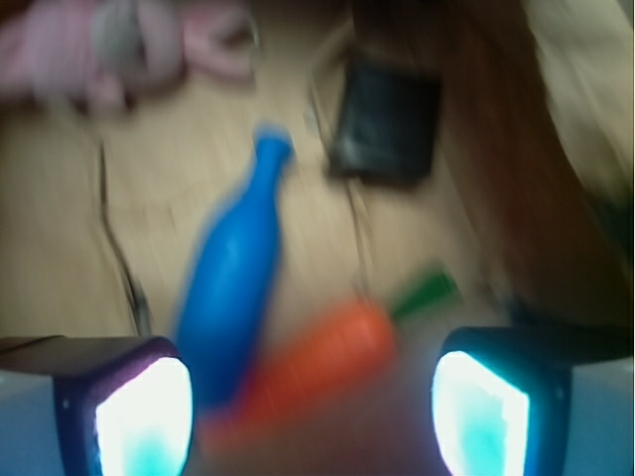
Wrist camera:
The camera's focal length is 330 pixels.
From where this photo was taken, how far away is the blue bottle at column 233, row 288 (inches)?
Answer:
4.9in
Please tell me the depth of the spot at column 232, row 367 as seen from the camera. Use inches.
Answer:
4.9in
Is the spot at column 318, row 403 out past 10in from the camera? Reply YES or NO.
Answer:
NO
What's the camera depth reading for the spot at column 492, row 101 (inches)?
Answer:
6.3in
